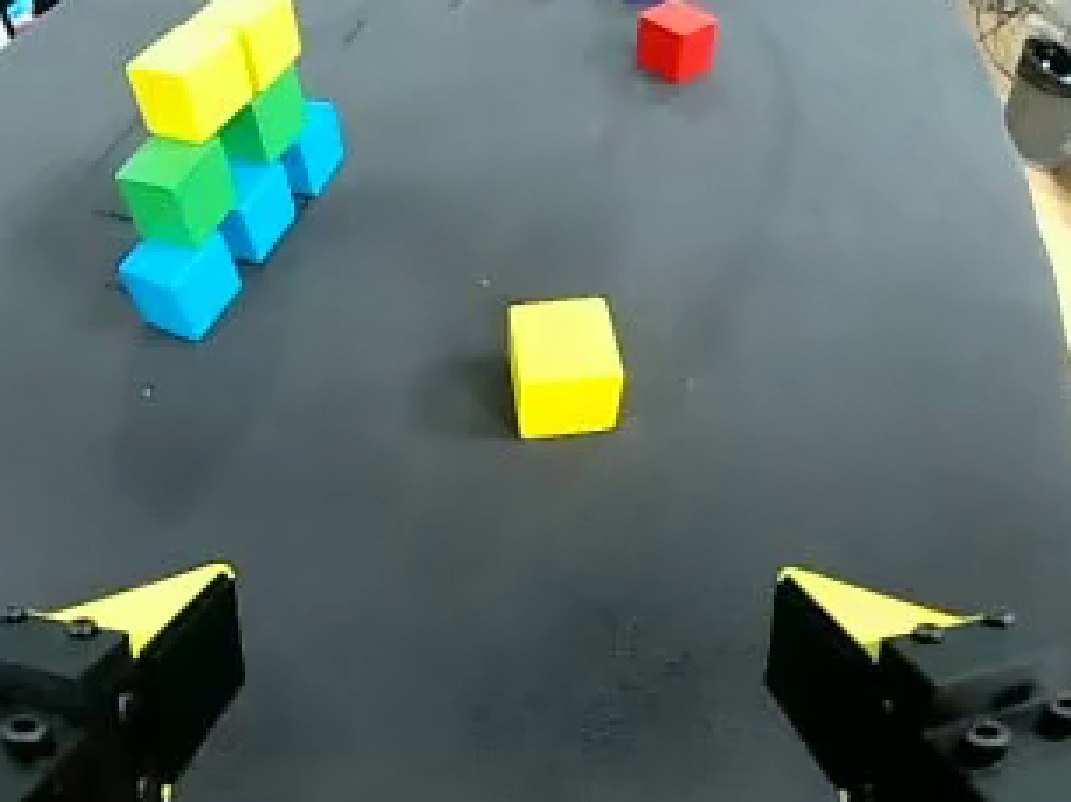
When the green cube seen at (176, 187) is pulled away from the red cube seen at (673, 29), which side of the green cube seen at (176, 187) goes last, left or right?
Right
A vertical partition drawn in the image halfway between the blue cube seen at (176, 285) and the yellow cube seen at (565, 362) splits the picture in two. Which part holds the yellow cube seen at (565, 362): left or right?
Right
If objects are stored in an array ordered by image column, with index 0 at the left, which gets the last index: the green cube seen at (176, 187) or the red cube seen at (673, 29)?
The red cube
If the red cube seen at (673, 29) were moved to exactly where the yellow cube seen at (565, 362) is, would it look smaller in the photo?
No
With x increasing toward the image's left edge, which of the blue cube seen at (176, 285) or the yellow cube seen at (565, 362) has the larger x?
The blue cube
